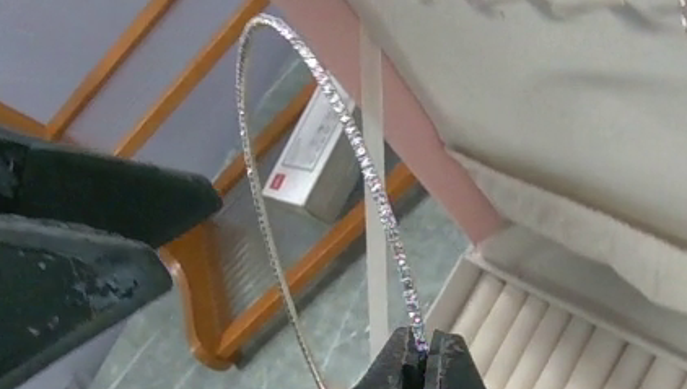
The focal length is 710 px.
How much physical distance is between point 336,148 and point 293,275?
9.8cm

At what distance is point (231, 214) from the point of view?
2.129 feet

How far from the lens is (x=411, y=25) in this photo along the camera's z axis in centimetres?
23.1

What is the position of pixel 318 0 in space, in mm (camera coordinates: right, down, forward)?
(-7, -65, 250)

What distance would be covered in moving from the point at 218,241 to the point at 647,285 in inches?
18.63

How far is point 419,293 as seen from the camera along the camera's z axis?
0.45m

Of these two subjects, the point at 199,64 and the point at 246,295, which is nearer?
the point at 199,64

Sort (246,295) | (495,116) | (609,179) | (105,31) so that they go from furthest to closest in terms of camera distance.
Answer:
(105,31), (246,295), (495,116), (609,179)

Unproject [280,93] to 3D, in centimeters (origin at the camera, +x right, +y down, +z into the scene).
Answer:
(-5.5, -9.2, 68.7)

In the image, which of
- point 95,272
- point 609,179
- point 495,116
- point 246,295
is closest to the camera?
point 95,272

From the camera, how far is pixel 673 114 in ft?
0.54

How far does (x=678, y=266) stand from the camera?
202mm

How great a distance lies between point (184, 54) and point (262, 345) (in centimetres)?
22.3

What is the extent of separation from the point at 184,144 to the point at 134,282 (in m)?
0.55

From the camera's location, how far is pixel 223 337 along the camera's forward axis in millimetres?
541

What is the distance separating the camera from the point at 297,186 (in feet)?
1.67

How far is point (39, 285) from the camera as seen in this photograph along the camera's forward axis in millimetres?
164

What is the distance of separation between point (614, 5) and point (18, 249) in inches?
5.43

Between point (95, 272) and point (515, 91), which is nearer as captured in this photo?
point (95, 272)

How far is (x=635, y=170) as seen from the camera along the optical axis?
20.0 cm

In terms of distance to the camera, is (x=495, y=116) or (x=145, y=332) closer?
(x=495, y=116)

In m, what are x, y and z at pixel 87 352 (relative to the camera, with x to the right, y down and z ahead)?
(-0.251, 0.159, 0.738)

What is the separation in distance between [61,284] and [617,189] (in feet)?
0.52
